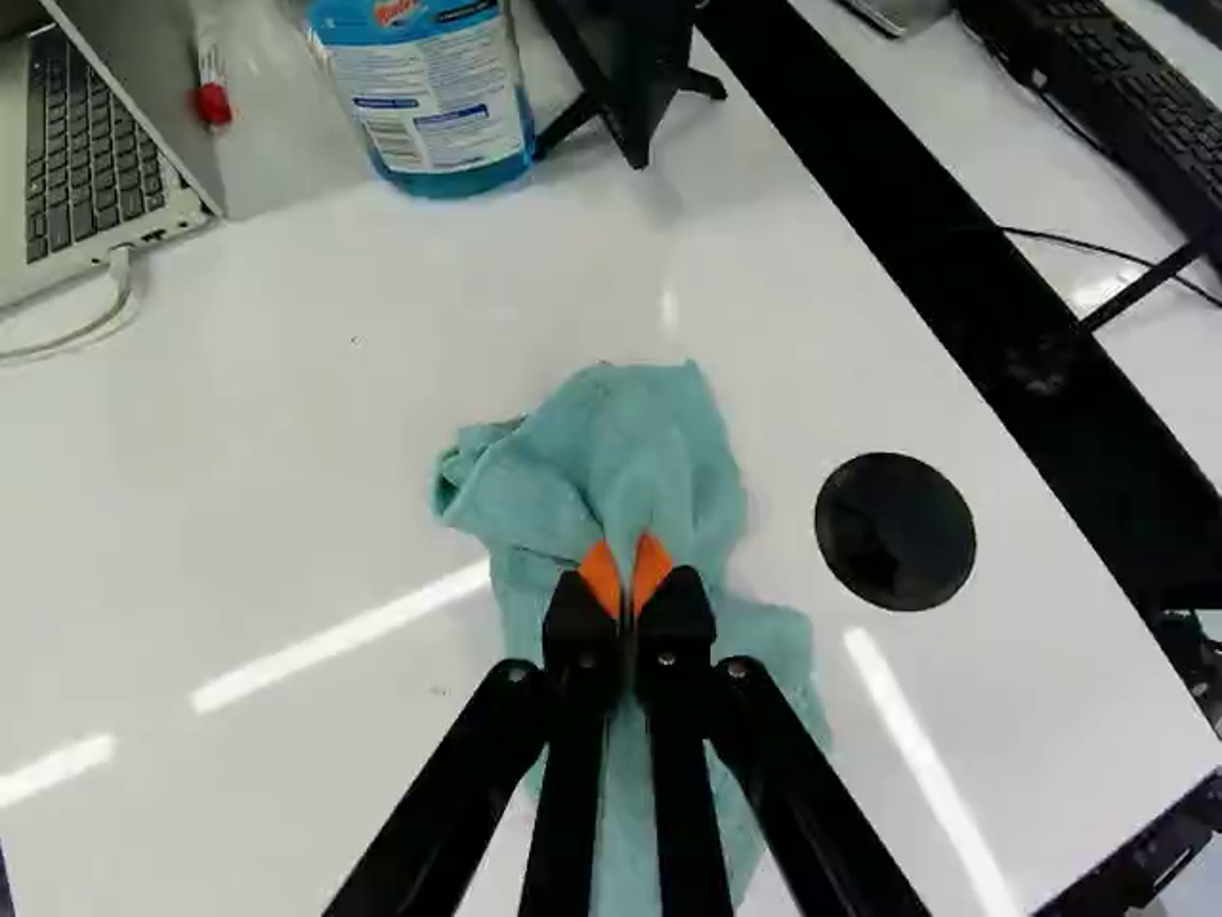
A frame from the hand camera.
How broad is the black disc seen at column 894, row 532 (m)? 0.090 m
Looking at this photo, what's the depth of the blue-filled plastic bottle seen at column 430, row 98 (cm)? 25.5 cm
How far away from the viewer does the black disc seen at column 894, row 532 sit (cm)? 25.4 cm
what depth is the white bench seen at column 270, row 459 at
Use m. 0.265 m
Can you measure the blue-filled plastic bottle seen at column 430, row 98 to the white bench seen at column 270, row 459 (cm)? 22.6 cm
